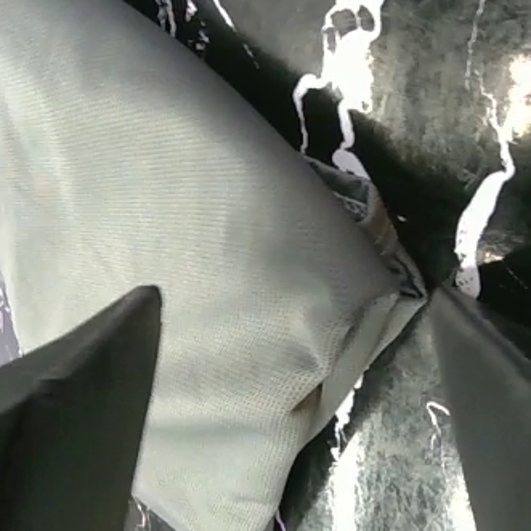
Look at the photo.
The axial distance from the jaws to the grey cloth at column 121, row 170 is 51 mm.
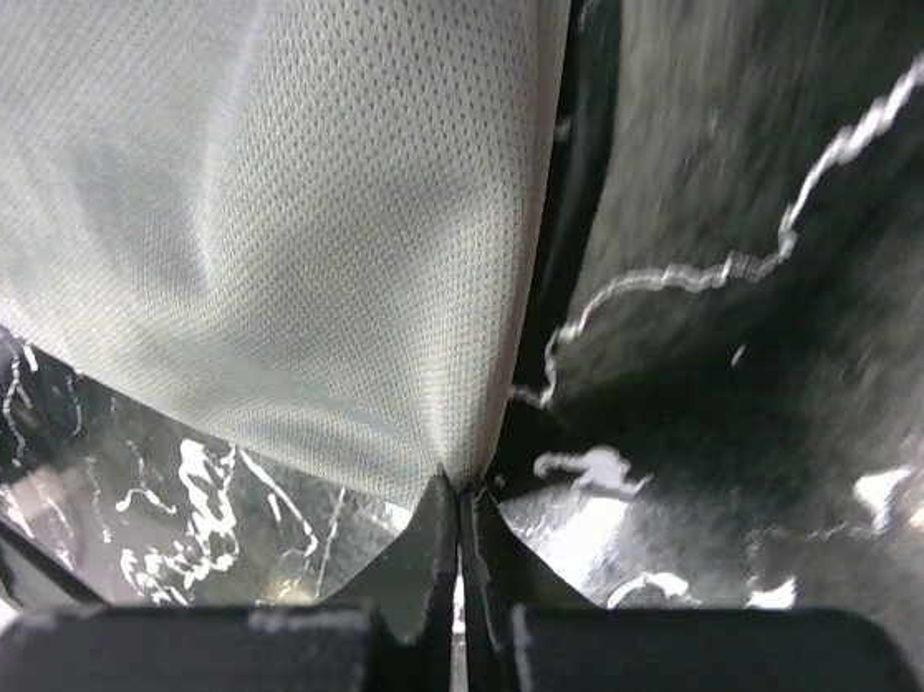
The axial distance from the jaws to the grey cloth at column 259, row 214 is 24 mm.
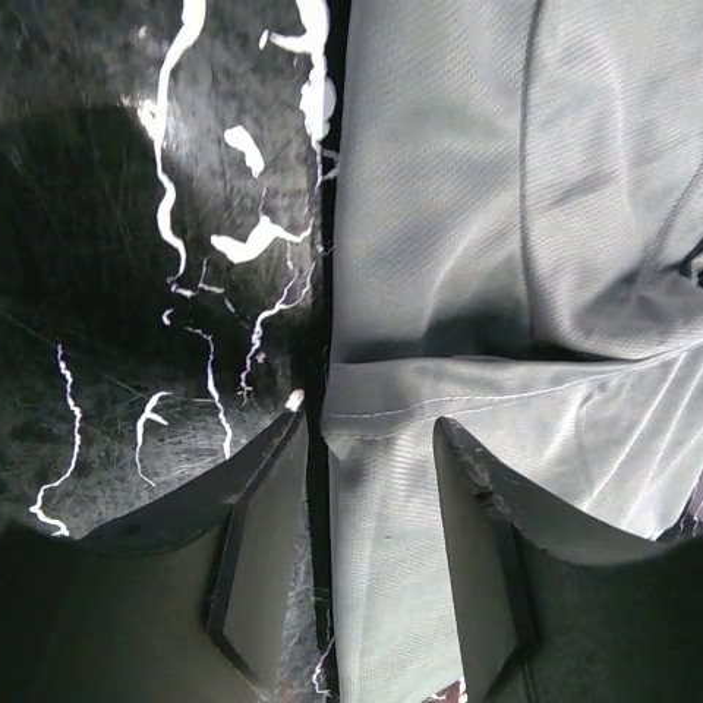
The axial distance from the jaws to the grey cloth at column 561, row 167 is 66 mm.
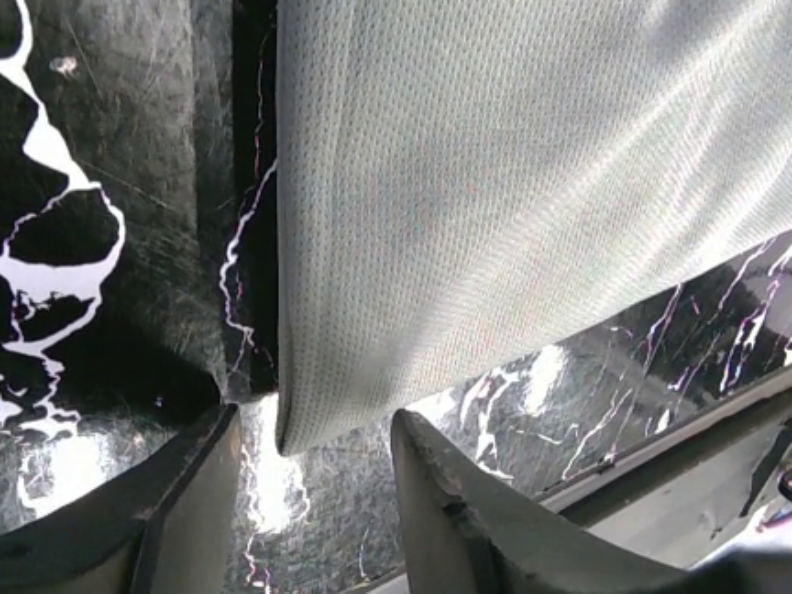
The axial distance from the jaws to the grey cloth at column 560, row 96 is 35 mm.
